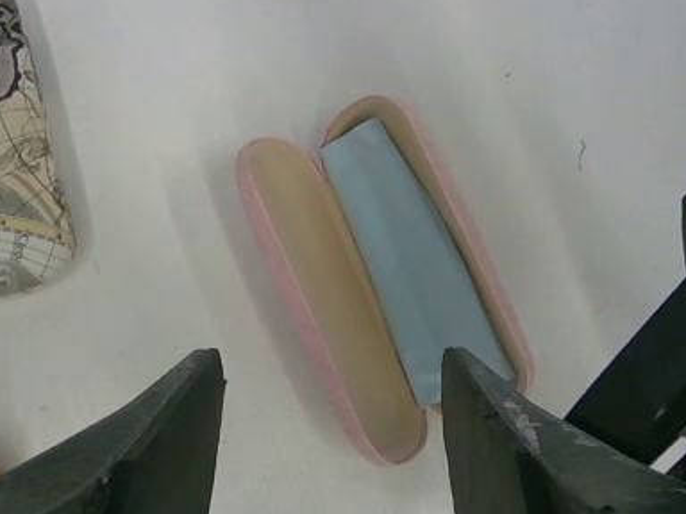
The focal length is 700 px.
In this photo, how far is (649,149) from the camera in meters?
0.382

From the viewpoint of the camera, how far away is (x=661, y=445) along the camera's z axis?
12.4cm

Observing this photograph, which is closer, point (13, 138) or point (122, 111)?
point (13, 138)

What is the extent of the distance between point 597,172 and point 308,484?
0.730 ft

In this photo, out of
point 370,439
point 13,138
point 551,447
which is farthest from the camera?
point 13,138

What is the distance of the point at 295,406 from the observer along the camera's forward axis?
33.4cm

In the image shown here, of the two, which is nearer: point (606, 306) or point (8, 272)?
point (8, 272)

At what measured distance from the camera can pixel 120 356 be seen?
0.329 meters

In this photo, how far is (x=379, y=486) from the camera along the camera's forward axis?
0.331 metres

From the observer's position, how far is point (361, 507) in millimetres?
329

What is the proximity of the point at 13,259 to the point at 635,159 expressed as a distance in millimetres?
317

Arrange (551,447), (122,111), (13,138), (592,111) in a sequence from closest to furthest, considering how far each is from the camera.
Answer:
(551,447)
(13,138)
(122,111)
(592,111)

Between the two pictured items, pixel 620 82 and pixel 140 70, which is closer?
pixel 140 70

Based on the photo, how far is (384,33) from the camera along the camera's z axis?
1.238 feet

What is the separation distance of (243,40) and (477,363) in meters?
0.281

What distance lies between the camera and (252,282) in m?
0.343

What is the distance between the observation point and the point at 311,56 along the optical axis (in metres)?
0.370

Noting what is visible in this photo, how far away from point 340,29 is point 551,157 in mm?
132

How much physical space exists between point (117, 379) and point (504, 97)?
24.7cm

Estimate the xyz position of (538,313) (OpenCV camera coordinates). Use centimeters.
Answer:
(10.0, 2.9, 35.7)

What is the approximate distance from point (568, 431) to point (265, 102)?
0.294 meters

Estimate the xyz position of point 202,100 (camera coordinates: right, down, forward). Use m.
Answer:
(-0.072, -0.080, 0.358)

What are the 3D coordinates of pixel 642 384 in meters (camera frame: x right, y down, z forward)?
(0.054, 0.023, 0.126)
